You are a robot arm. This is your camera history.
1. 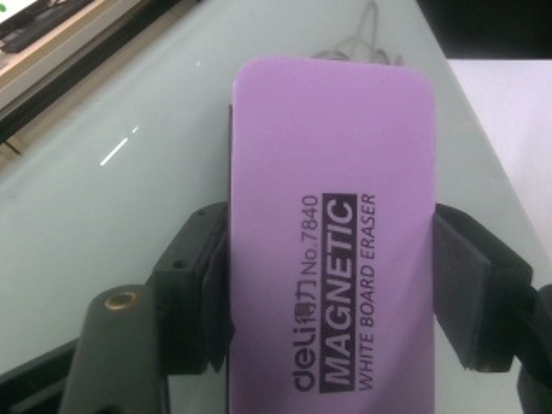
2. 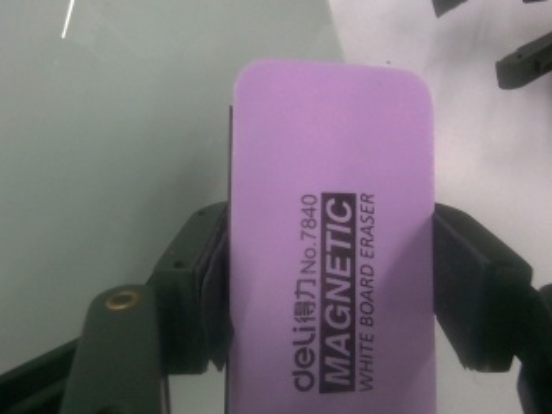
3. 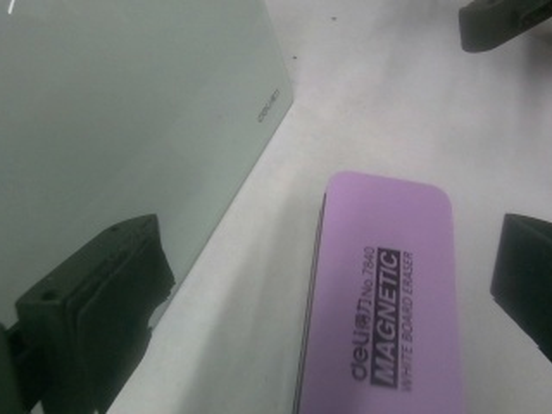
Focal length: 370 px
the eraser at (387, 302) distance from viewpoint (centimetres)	12.4
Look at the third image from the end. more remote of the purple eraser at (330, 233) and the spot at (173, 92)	spot at (173, 92)
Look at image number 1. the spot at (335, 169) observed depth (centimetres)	8.0
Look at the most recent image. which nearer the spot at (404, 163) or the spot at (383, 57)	spot at (404, 163)
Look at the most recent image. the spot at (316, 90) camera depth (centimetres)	20.5
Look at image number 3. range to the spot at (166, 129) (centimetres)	12.8
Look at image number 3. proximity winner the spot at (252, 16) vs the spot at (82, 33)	spot at (82, 33)
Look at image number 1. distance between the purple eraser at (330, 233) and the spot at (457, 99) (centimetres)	13.4
